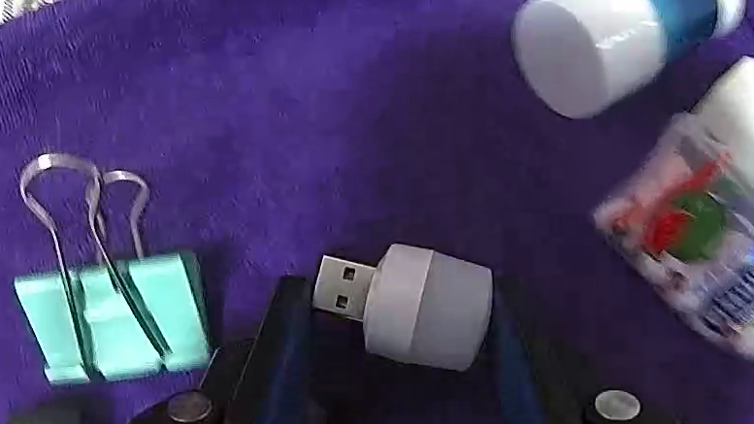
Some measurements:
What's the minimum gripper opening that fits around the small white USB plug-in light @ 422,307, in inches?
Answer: 0.9
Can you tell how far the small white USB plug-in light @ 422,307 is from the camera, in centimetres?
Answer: 10.7
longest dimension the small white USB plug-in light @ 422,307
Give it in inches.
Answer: 1.3
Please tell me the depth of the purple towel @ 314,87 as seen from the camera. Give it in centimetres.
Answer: 16.6
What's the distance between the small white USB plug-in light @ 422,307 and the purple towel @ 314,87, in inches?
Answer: 3.1
